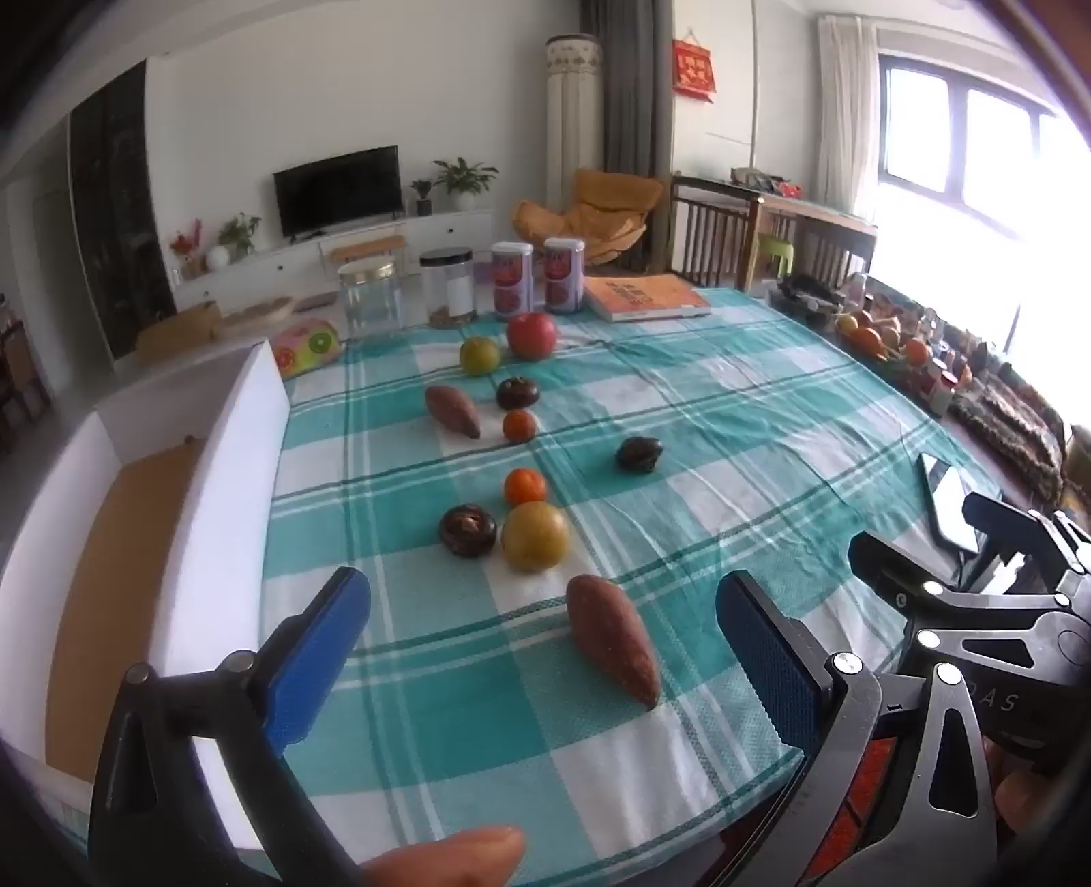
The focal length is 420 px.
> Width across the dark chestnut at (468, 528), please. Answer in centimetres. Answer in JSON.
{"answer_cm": 4.3}
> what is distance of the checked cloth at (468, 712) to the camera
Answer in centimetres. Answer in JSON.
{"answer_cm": 21.4}
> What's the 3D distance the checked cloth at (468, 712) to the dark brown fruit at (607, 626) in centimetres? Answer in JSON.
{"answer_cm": 9.9}
